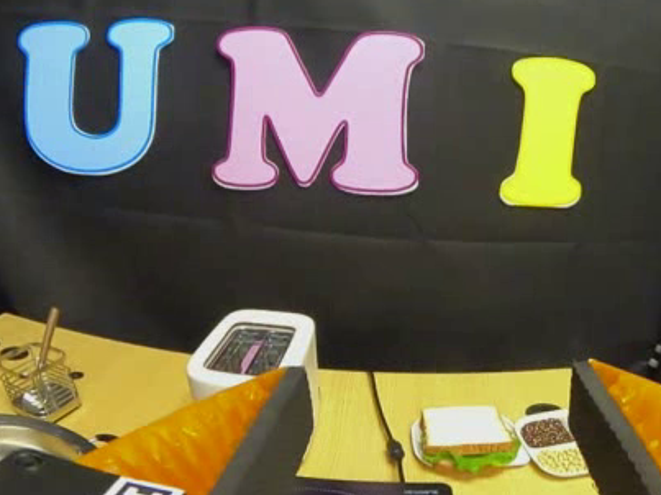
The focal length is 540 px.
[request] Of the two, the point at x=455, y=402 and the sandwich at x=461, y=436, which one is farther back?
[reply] the point at x=455, y=402
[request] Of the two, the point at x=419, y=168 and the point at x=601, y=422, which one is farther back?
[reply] the point at x=419, y=168
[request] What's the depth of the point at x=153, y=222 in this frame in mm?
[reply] 983 mm
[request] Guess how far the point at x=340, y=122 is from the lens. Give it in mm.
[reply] 915 mm
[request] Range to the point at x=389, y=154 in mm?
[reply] 927 mm
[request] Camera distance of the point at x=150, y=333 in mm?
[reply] 1048 mm
